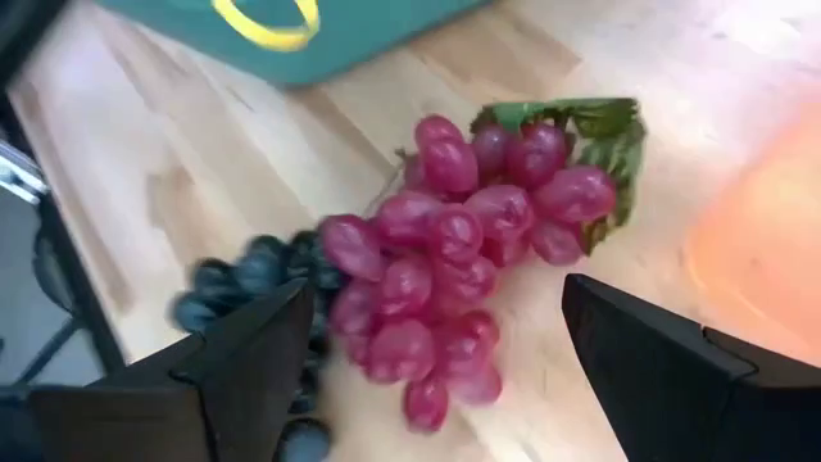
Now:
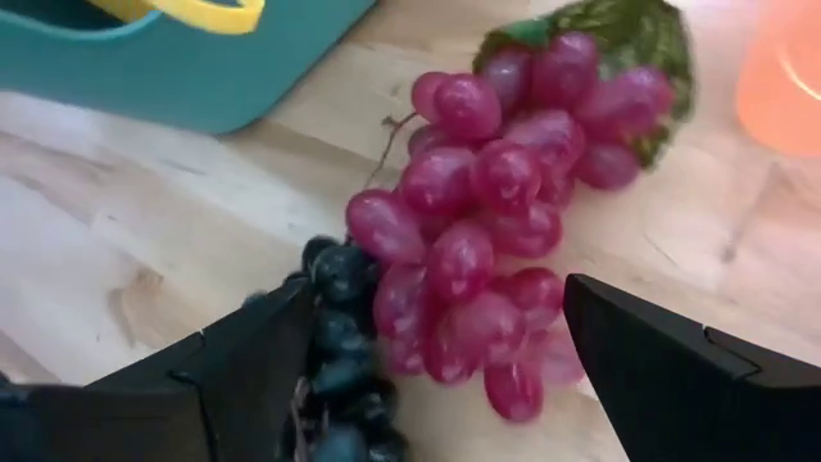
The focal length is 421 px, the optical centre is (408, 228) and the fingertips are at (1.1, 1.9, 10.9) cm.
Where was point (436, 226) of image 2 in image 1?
[398, 252]
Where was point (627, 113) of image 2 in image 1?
[573, 205]
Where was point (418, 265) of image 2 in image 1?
[373, 281]
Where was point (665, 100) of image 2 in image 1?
[606, 204]
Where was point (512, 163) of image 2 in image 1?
[456, 228]
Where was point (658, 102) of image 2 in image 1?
[601, 203]
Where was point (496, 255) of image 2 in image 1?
[434, 291]
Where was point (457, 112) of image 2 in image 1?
[438, 168]
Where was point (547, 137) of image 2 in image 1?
[504, 206]
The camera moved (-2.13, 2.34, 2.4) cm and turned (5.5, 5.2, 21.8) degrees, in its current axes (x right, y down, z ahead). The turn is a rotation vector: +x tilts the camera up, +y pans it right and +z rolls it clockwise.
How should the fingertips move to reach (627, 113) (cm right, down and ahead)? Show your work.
Same point in image 1: (573, 205)
Lens distortion: small
With the camera's turn undone = (573, 205) rotated by (-5.5, -5.2, -21.8) degrees = (518, 194)
Shift in x = 518 - 627 = -109 px
Pixels from centre = 518 - 408 = 110 px
Depth = (focal length · move right - pixels from centre · move ahead) / shift = (421 · (-2.13) - 110 · 2.4) / (-109) = (-896.73 - 264) / (-109) = -1160.73 / (-109) = 10.6 cm
Right of the camera = (x - centre x) · depth / focal length = (627 - 408) · 10.6 / 421 = 5.5 cm
Down from the camera = (y - centre y) · depth / focal length = (113 - 228) · 10.6 / 421 = -2.9 cm
Offset = (right, down, depth) - fingertips = (5.5, -2.9, 10.6) - (1.1, 1.9, 10.9) = (4.4, -4.8, -0.3) cm
Between the fingers? no
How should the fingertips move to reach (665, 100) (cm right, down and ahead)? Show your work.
Same point in image 1: (606, 204)
Lens distortion: small
With the camera's turn undone = (606, 204) rotated by (-5.5, -5.2, -21.8) degrees = (546, 182)
Shift in x = 546 - 665 = -119 px
Pixels from centre = 546 - 408 = 138 px
Depth = (focal length · move right - pixels from centre · move ahead) / shift = (421 · (-2.13) - 138 · 2.4) / (-119) = (-896.73 - 331.2) / (-119) = -1227.93 / (-119) = 10.3 cm
Right of the camera = (x - centre x) · depth / focal length = (665 - 408) · 10.3 / 421 = 6.3 cm
Down from the camera = (y - centre y) · depth / focal length = (100 - 228) · 10.3 / 421 = -3.1 cm
Offset = (right, down, depth) - fingertips = (6.3, -3.1, 10.3) - (1.1, 1.9, 10.9) = (5.2, -5.0, -0.6) cm
Between the fingers? no
